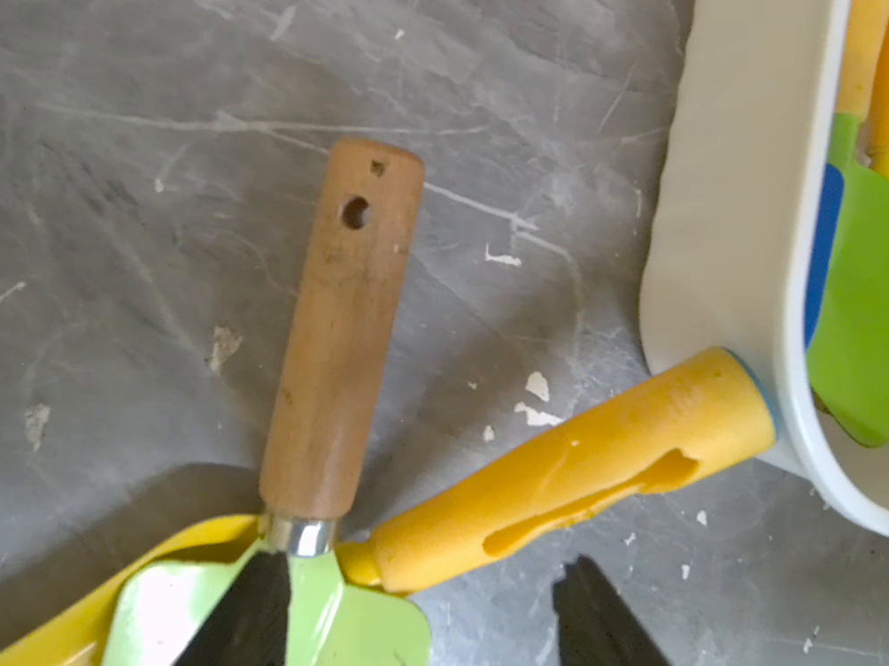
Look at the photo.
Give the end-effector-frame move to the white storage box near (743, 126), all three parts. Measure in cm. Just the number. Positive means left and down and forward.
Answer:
-9.5, -4.2, 10.3
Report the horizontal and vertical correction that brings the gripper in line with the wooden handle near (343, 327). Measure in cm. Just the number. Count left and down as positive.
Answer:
1.4, -1.6
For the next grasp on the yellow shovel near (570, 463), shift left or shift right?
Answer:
right
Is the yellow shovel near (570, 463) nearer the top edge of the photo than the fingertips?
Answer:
yes
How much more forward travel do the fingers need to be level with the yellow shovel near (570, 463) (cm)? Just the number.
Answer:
4.2
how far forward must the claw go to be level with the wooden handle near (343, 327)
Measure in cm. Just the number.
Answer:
4.6
